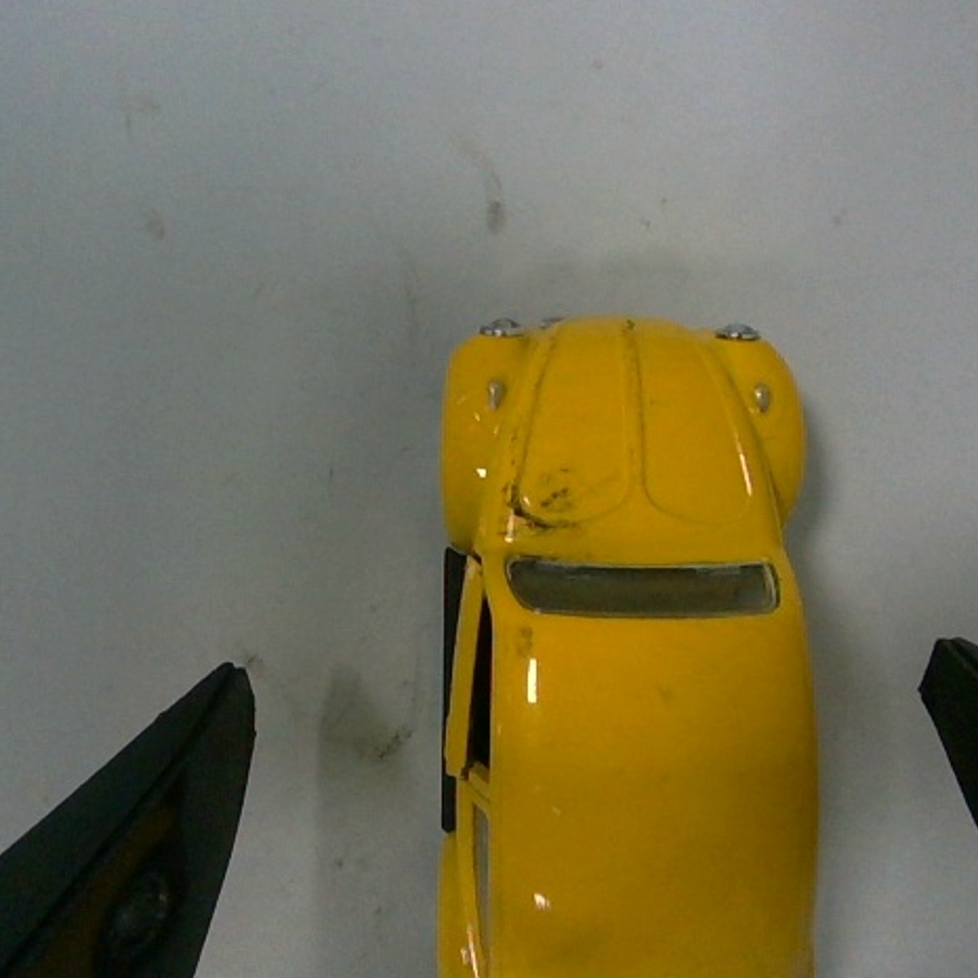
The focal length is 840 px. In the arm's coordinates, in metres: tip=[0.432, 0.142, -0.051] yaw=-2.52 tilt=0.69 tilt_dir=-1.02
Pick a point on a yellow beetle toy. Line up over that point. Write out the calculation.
Yellow beetle toy: at (638, 686)
Going straight down, the gripper lands at: (552, 671)
Gap right in the image ≈ 0.007 m
Gap up in the image ≈ -0.001 m
Image right, in the arm's axes = (cos(yaw), sin(yaw)) = (cos(-2.52), sin(-2.52)) = (-0.813, -0.582)
Image up, in the arm's axes = (-sin(yaw), cos(yaw)) = (0.582, -0.813)
Move = gap right × image right + gap up × image up = 0.007 × (-0.813, -0.582) + (-0.001) × (0.582, -0.813) = (-0.006, -0.003) m
New position = tip + move = (0.432, 0.142) + (-0.006, -0.003) = (0.426, 0.139) m
Length of the move = √((-0.006)² + (-0.003)²) = 0.007 m
Lined up before the move (within 0.02 m)? 0.007 < 0.02, so yes
